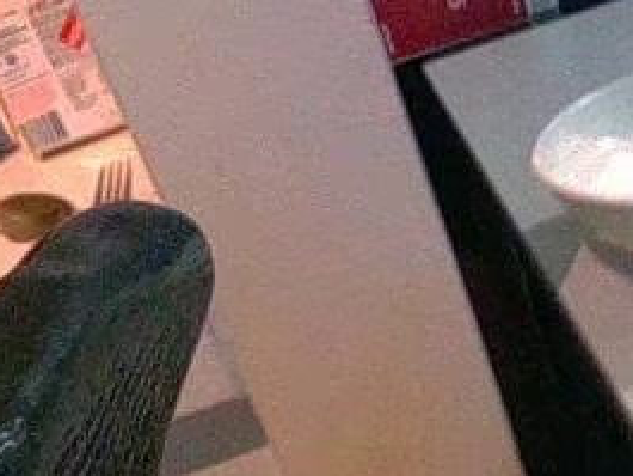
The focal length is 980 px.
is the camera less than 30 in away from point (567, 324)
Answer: Yes.
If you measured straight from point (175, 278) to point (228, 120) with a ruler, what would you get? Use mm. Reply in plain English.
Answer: A string stretched from point (175, 278) to point (228, 120) would measure 250 mm.
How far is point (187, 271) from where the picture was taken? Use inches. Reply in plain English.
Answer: Point (187, 271) appears at a camera distance of 3.9 in.
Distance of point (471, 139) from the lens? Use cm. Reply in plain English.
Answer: Seen from the camera, point (471, 139) lies at a depth of 65.4 cm.
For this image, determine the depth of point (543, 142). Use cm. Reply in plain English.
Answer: The depth of point (543, 142) is 44.0 cm.
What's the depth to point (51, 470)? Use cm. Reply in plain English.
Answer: Seen from the camera, point (51, 470) lies at a depth of 6.9 cm.
